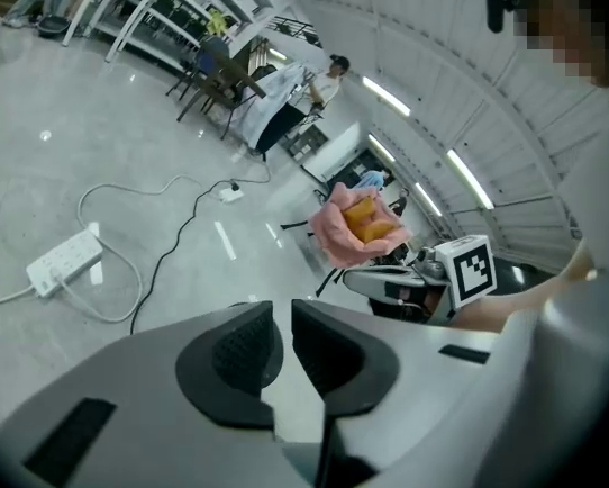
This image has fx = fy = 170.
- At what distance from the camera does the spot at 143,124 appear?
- 0.594 m
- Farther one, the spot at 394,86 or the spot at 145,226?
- the spot at 394,86
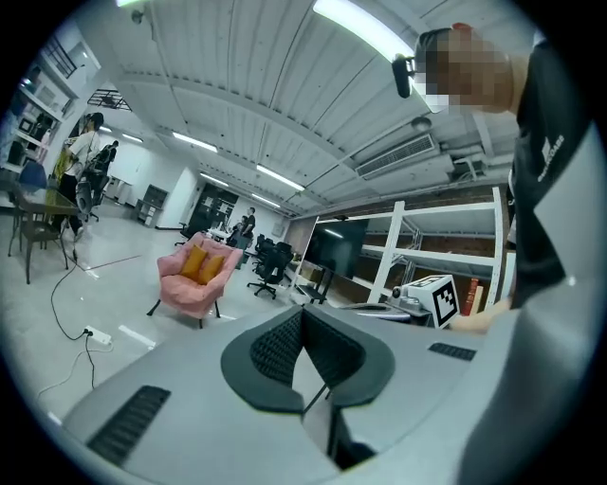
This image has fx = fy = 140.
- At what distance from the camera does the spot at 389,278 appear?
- 1.820 m
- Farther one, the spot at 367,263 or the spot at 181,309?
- the spot at 367,263
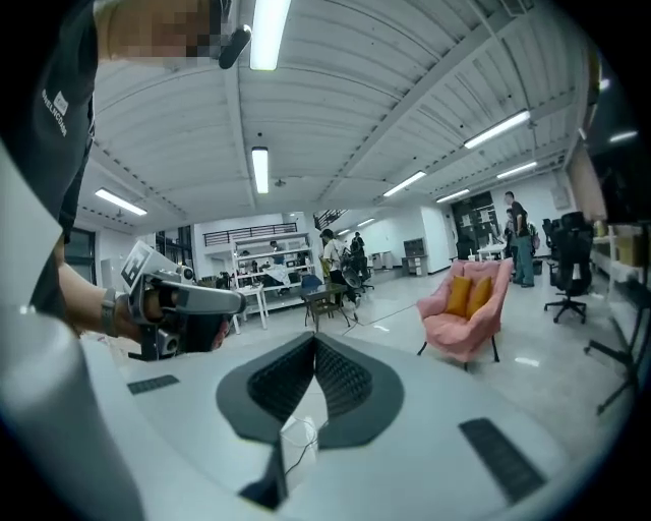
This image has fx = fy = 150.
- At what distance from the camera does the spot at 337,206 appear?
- 4.548 m
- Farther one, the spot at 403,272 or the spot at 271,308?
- the spot at 403,272
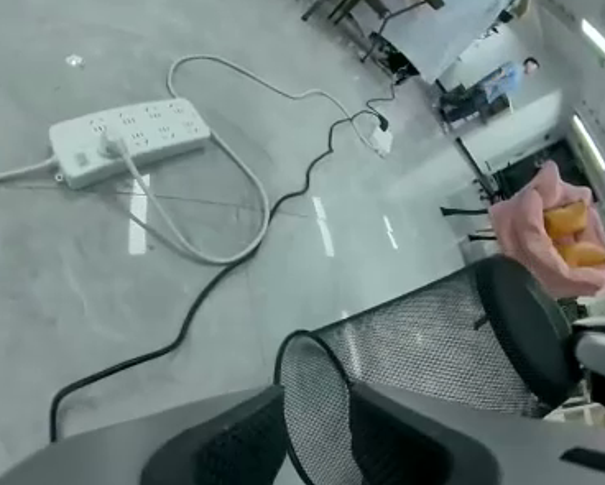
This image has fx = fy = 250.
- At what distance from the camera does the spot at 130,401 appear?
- 0.203 m
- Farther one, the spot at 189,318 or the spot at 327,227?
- the spot at 327,227
